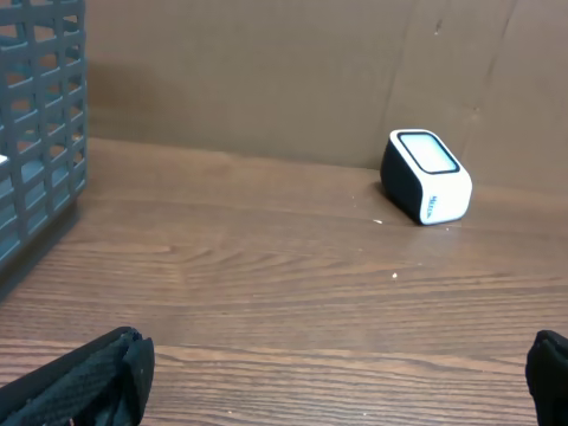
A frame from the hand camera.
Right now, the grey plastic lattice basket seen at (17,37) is 28.5 cm from the gripper tips.
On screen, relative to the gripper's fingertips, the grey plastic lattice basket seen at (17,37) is higher.
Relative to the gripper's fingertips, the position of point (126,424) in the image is lower.
